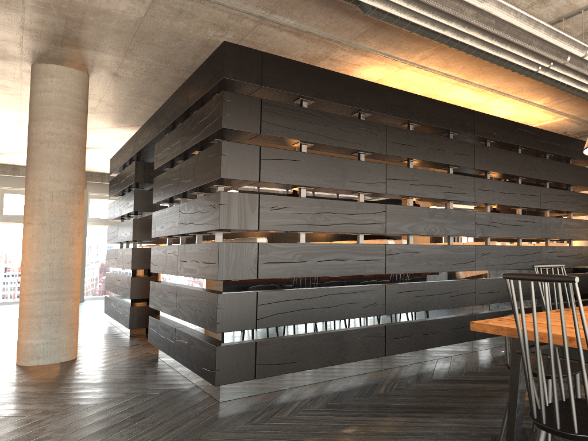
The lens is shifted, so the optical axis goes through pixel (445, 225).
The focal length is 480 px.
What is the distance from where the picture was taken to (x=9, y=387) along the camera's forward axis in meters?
4.01

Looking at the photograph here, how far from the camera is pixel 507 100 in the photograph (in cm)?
626

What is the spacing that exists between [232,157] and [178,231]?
1.34 m

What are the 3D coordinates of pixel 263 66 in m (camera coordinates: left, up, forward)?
(1.47, 1.29, 3.86)

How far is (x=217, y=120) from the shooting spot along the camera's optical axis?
3.71 meters

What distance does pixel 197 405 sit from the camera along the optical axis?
11.5ft

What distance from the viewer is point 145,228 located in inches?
252

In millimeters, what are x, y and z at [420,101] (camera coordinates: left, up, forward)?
(267, 1275, 4936)

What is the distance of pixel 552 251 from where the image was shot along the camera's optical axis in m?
6.35

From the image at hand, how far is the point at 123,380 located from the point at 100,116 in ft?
14.9

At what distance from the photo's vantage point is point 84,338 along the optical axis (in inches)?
250

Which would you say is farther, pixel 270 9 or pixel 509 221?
pixel 509 221

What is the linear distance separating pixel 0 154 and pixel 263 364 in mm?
9604

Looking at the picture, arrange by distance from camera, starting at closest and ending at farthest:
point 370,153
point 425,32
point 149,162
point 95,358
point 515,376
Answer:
point 515,376, point 425,32, point 370,153, point 95,358, point 149,162

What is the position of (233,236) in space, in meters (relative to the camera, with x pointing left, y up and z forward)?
(4.08, -0.21, 9.21)

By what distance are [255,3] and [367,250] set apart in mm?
2236

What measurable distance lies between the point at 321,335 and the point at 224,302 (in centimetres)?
86

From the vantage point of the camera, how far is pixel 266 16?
3983 millimetres

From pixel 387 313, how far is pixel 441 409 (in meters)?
1.36

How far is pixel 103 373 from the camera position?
4.46 m

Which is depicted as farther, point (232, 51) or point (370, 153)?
point (370, 153)

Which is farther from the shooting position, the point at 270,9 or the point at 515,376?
the point at 270,9

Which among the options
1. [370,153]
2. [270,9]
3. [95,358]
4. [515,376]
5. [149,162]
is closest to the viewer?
[515,376]
